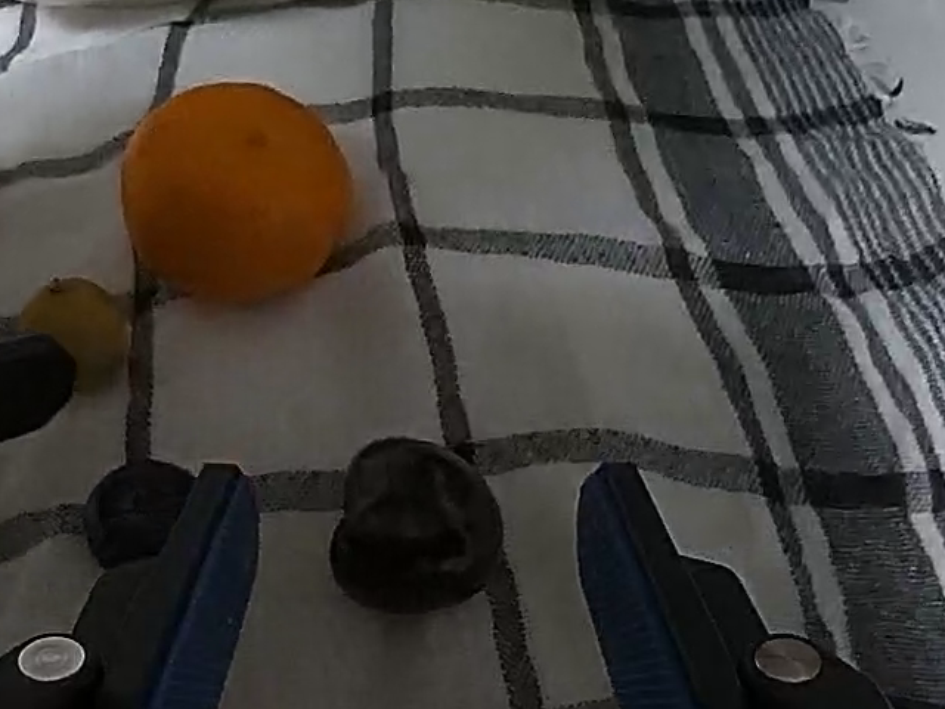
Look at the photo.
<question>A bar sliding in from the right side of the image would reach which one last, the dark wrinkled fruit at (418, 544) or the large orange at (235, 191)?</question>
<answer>the large orange</answer>
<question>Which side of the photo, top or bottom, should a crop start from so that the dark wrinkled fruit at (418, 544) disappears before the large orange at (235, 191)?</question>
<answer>bottom</answer>
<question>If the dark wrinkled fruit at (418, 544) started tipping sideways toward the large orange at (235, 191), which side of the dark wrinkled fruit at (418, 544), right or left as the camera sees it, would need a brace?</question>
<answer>left</answer>
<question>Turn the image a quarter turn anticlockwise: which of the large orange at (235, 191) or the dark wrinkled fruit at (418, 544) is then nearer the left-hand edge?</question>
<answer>the large orange</answer>
